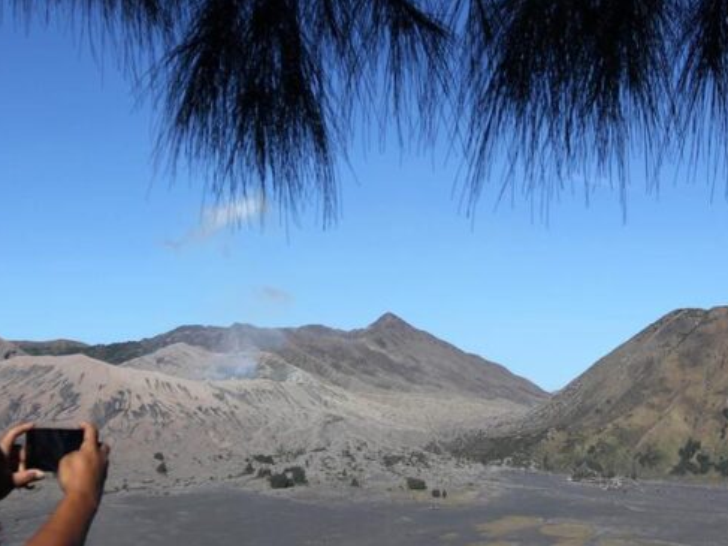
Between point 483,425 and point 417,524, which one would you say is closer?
point 417,524

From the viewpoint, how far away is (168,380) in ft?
150

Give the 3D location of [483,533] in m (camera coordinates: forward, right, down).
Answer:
(24.65, 2.70, 5.87)

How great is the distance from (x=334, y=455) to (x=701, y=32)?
3932 cm

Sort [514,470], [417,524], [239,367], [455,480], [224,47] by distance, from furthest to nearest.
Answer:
[239,367] → [514,470] → [455,480] → [417,524] → [224,47]

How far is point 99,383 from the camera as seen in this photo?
138 ft

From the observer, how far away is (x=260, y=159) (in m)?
3.29

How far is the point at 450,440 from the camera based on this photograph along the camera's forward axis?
5911 cm

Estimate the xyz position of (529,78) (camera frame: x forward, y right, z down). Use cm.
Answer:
(339, 51, -60)

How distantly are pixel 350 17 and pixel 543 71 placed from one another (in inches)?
24.3

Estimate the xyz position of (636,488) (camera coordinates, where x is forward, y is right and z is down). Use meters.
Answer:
(39.17, 9.76, 7.72)

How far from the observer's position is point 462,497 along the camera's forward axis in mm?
32392

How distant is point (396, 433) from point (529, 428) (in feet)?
23.0

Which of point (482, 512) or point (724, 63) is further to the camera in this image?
point (482, 512)

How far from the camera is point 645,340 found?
6197 cm

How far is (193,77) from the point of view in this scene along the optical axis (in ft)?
10.7

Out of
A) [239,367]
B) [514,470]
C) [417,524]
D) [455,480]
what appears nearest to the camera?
[417,524]

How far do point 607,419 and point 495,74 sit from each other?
51.3 m

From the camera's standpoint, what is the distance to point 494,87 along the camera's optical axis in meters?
3.41

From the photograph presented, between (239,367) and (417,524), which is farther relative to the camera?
(239,367)

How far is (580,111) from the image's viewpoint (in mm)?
3310

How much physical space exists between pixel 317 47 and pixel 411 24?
0.32 m

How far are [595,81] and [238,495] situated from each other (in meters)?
29.1
